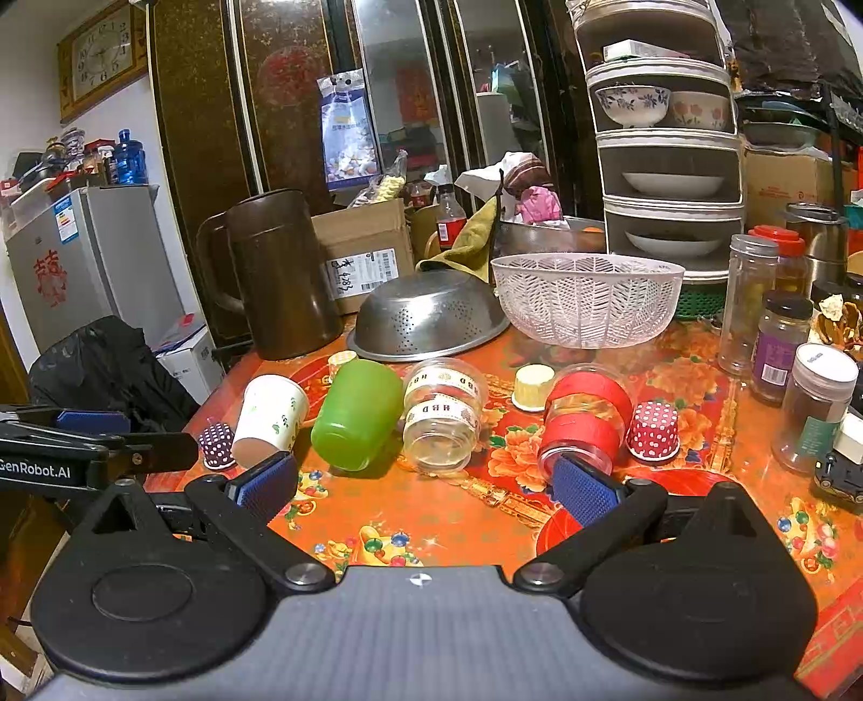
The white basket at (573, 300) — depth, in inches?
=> 15.2 in from the camera.
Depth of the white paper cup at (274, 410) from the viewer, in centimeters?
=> About 35.4 cm from the camera.
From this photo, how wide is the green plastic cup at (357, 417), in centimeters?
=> I'd say 6.6 cm.
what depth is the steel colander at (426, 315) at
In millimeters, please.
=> It's roughly 543 mm from the lens.
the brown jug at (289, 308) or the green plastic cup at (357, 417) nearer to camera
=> I'd say the green plastic cup.
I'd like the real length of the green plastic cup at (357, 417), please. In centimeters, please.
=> around 10.1 cm
